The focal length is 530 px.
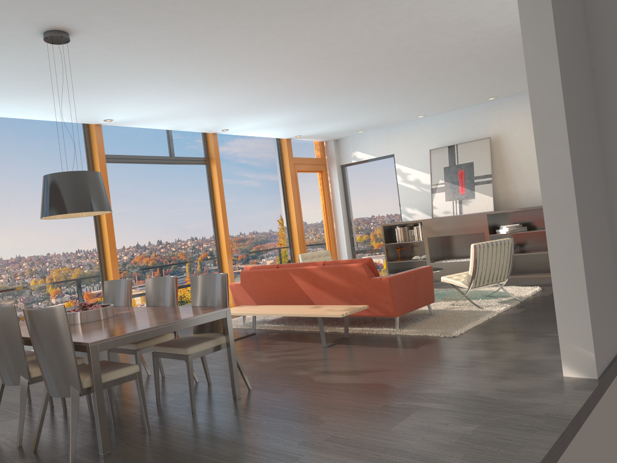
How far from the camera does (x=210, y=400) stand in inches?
166

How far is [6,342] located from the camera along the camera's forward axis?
150 inches

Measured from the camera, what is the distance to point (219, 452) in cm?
317

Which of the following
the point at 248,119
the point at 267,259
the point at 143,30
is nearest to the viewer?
the point at 143,30

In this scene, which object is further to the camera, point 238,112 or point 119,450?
point 238,112

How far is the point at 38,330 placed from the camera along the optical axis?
3.32 m

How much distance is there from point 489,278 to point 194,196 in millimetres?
5136

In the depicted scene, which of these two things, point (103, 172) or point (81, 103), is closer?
point (81, 103)

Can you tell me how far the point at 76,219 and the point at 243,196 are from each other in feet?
10.9

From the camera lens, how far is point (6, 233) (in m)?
6.95

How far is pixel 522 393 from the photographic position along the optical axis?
11.6ft

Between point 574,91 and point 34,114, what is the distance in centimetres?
627

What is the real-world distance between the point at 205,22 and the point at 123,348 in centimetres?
290

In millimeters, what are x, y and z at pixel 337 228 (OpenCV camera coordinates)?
(654, 44, 11966)

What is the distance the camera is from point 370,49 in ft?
19.5

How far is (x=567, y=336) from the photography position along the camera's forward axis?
3.74m

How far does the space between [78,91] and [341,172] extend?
6.76 meters

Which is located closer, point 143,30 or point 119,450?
point 119,450

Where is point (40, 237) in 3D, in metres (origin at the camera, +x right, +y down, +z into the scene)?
(-3.65, 0.14, 7.28)

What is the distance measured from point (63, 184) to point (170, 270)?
4653 mm

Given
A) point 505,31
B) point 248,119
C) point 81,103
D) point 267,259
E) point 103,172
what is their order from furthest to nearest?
point 267,259
point 248,119
point 103,172
point 81,103
point 505,31

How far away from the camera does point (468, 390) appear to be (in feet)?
12.2

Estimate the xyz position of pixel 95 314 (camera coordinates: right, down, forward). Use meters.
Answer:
(-1.75, 0.72, 4.38)
